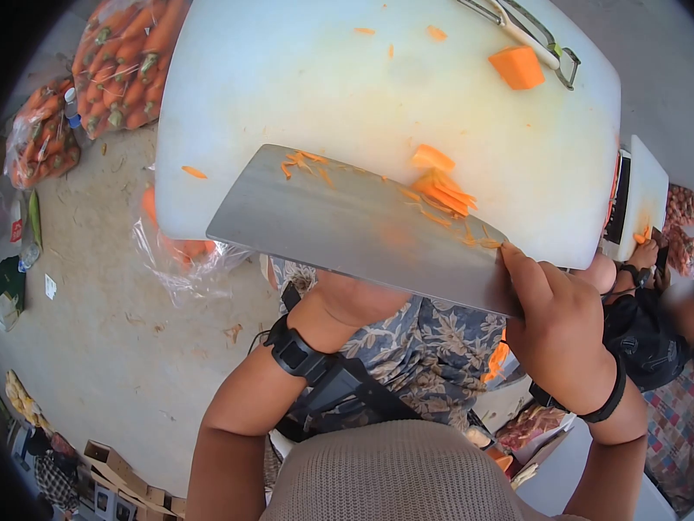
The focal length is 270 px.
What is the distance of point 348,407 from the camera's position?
0.962 feet

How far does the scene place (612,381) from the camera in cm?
11.9

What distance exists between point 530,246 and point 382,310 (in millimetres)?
208

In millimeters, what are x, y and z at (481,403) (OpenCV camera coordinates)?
(675, 734, 1095)

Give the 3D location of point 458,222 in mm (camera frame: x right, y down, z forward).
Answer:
(78, -28, 177)

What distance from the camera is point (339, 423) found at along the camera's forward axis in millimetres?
288

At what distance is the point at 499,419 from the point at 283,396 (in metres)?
1.550

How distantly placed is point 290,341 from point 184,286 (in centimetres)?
29.4

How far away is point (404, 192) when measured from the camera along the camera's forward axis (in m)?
0.173

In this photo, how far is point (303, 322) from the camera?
0.775 ft

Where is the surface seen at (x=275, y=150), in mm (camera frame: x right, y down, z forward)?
(-46, -69, 154)

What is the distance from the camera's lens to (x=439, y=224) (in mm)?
165

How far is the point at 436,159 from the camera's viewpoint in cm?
20.0

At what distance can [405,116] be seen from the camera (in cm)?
18.6

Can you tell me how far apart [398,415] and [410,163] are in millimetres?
280

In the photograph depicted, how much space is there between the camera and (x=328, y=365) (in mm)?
238

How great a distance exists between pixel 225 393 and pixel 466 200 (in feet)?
0.960

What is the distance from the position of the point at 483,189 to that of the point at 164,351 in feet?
2.959
